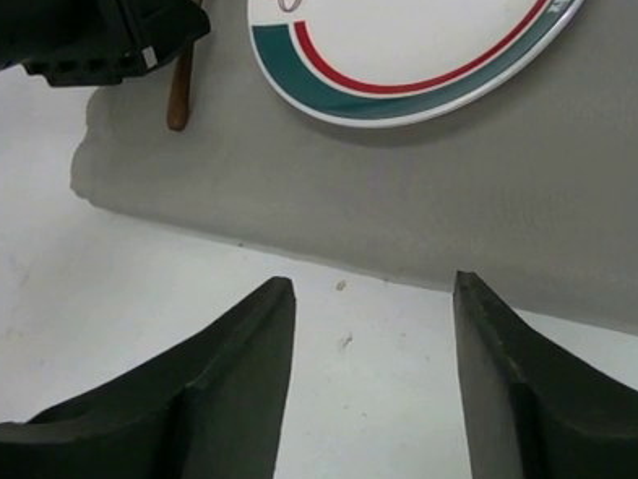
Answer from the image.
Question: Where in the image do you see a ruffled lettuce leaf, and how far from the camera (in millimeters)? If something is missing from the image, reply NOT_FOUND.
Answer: NOT_FOUND

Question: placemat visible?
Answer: yes

